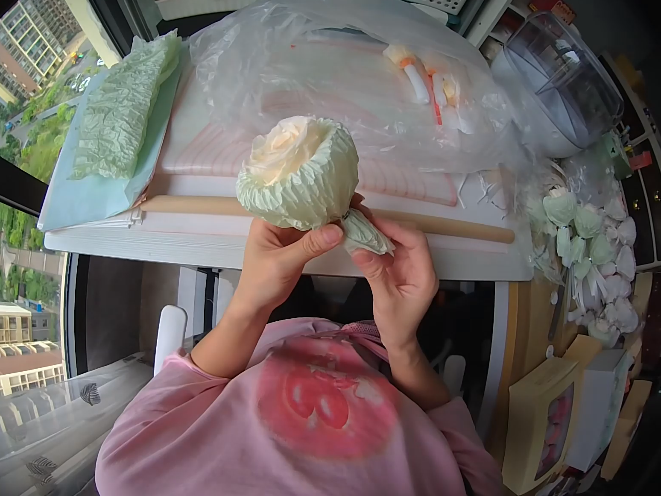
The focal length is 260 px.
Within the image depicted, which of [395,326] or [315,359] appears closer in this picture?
[395,326]

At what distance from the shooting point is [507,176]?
33.1 cm

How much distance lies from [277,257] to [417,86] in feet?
1.147

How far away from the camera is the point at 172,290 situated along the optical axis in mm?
942

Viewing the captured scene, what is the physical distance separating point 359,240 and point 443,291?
935 mm

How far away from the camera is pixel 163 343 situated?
363 mm

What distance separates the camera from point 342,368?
0.350 m

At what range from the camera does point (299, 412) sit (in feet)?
0.689

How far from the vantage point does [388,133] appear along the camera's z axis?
0.915 feet

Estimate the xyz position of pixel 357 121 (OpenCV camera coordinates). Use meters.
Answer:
(0.035, -0.152, 0.290)

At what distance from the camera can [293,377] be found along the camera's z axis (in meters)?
0.257

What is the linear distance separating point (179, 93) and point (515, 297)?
62.2 cm

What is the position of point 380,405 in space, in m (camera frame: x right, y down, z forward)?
(0.056, 0.164, 0.236)

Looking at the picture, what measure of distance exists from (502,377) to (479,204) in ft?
0.965

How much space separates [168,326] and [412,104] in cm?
53.6

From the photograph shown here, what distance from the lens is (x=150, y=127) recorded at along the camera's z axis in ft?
0.925

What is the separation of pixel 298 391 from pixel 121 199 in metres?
0.308

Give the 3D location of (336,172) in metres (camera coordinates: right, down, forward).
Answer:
(0.004, -0.039, 0.132)

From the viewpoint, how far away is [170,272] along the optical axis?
92.0 centimetres
